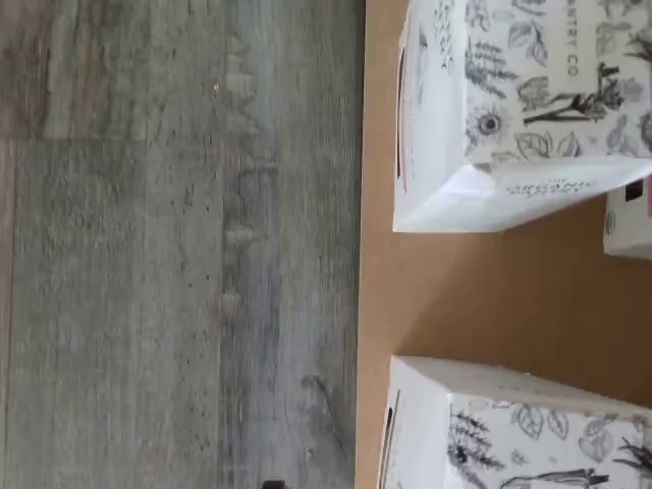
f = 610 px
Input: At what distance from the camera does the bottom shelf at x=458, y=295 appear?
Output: It's 0.363m away.
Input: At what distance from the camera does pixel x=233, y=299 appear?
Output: It's 0.430m away.
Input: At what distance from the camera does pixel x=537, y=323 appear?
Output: It's 0.361m away.
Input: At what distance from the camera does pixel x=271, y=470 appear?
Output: It's 0.423m away.
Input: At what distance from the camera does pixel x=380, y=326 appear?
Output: It's 0.363m away.
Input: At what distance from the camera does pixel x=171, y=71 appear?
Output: It's 0.440m away.
